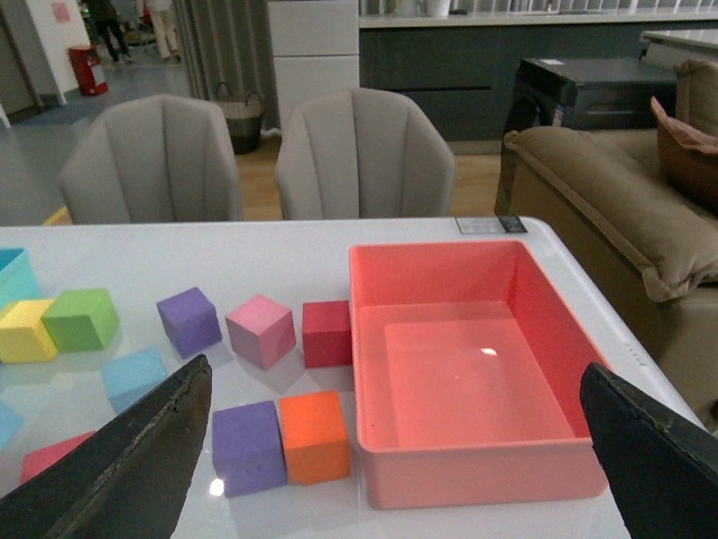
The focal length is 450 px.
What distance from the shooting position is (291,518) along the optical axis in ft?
1.361

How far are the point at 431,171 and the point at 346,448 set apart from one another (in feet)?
2.968

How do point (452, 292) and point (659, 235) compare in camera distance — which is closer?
point (452, 292)

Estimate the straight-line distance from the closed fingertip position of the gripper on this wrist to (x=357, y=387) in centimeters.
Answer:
30.7

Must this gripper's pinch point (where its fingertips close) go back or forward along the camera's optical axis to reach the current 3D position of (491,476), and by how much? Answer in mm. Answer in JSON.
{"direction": "forward", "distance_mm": 286}

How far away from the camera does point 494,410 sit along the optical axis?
0.512 m

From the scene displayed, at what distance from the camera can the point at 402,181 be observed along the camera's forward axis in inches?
49.14

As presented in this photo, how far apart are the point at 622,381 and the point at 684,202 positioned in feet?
4.244

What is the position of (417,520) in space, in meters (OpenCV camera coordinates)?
(0.054, 0.228, 0.412)

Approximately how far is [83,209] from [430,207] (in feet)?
3.017

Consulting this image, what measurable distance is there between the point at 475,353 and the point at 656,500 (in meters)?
0.527

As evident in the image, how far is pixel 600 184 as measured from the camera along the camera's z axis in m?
1.226

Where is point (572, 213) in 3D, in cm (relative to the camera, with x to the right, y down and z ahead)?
(64.9, -18.6, 135.4)

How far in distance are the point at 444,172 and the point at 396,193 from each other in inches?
6.10

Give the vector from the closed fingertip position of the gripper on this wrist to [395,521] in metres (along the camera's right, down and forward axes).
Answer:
(0.026, 0.206, 0.311)

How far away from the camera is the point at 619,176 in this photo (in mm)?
1210

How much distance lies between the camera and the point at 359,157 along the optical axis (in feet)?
3.978

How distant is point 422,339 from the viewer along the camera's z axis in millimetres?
616

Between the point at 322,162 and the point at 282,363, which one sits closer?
the point at 282,363

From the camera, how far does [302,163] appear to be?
113.6cm

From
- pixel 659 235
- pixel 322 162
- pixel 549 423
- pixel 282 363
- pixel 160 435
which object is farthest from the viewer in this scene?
pixel 322 162

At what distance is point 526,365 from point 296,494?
0.322 m

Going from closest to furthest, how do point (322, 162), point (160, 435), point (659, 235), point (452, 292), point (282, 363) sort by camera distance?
point (160, 435) < point (282, 363) < point (452, 292) < point (659, 235) < point (322, 162)

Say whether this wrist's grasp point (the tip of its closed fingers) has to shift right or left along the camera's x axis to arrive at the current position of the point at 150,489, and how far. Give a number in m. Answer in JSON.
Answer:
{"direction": "left", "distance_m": 0.044}

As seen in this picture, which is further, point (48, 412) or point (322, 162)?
point (322, 162)

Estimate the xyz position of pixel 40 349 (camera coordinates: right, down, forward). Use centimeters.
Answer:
(-41.8, 9.8, 58.0)

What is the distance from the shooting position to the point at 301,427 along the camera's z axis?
1.392 feet
